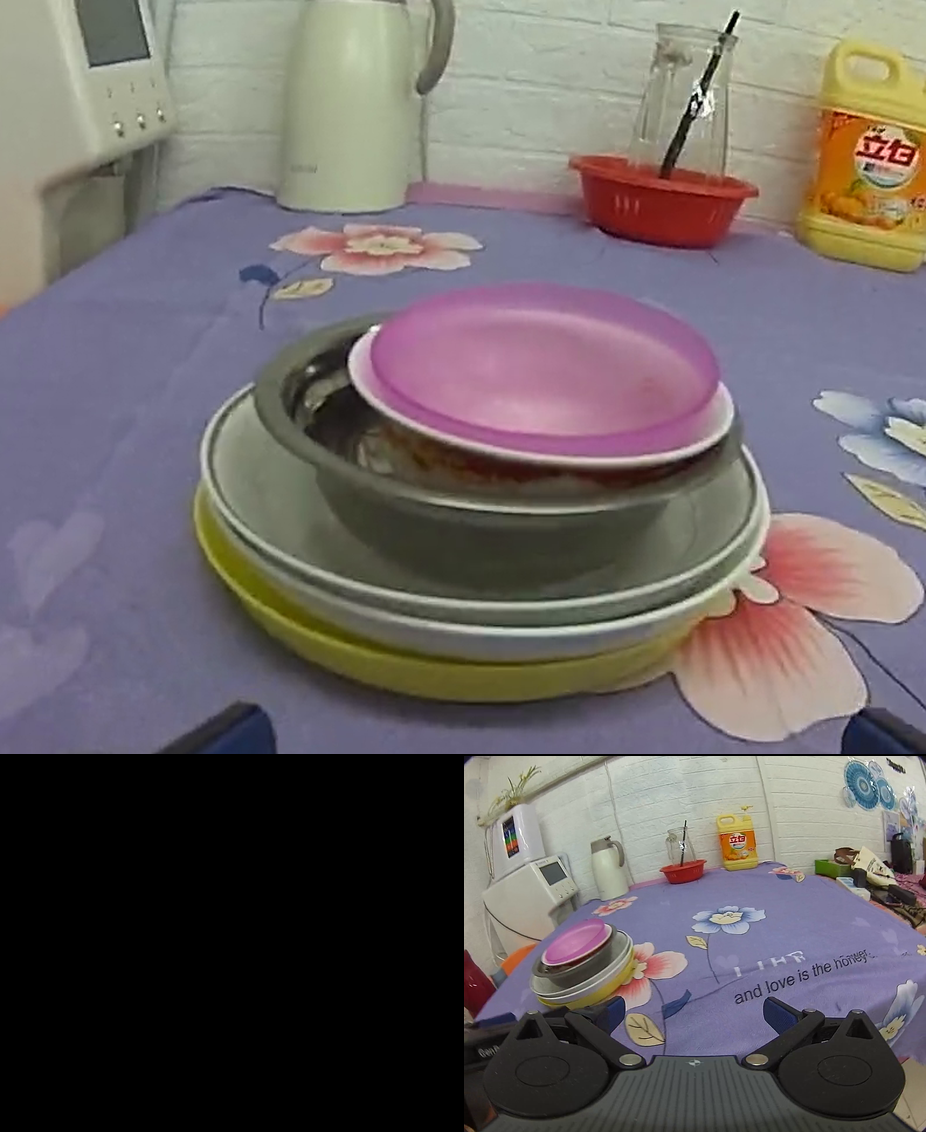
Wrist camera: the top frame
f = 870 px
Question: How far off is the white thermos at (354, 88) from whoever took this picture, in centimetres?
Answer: 75.7

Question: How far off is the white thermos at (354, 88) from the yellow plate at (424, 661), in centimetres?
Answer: 65.4

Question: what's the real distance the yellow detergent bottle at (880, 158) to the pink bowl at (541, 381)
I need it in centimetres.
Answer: 68.6

